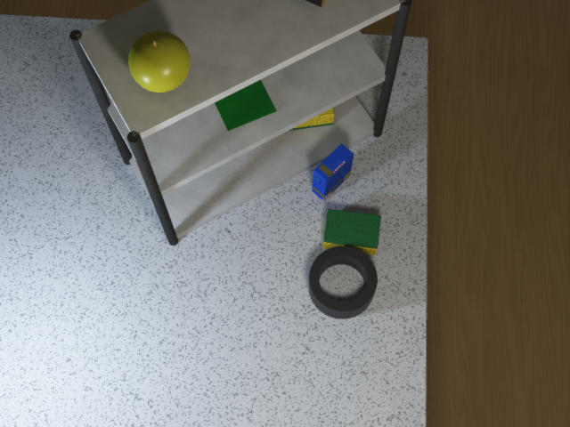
Tell me how far into the scene the sponge at <352, 230> sits, measured from the camera. Answer in m. Tell me briefly. Roughly 1.36 m from the viewpoint.
Tell me how far into the scene the tile at <245, 106> sits, measured from the camera. Answer in m. Tell me briefly. Roughly 1.26 m from the viewpoint.
Tell me how far into the scene the box at <332, 172> sits, measured from the camera. Answer in m. Tell me briefly. Roughly 1.35 m from the viewpoint.
